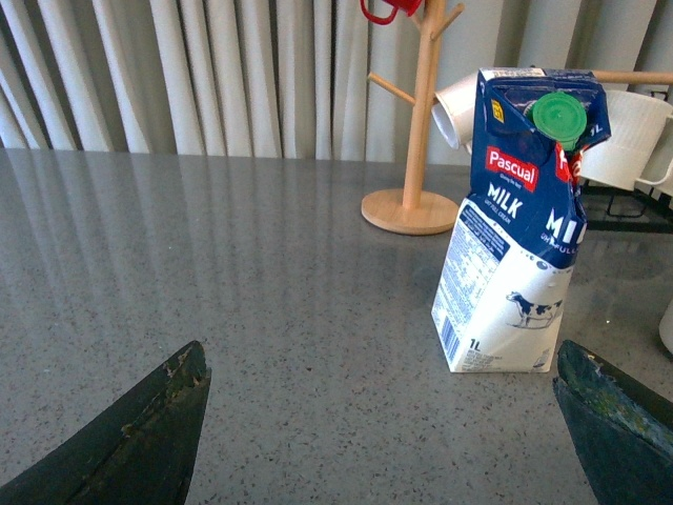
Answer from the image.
(1) If the photo is revealed on screen with an upward wipe, which of the green cap at (559, 115) or the wooden mug tree at (410, 210) shows up first? Format: JSON
Solution: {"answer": "the wooden mug tree"}
(2) If the green cap at (559, 115) and the wooden mug tree at (410, 210) were both pushed leftward across the camera's view, which of the green cap at (559, 115) or the wooden mug tree at (410, 210) would be in the lead? Format: JSON
Solution: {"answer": "the wooden mug tree"}
(3) Would pushing the wooden mug tree at (410, 210) away from the green cap at (559, 115) send it rightward in this image? Format: JSON
Solution: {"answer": "no"}
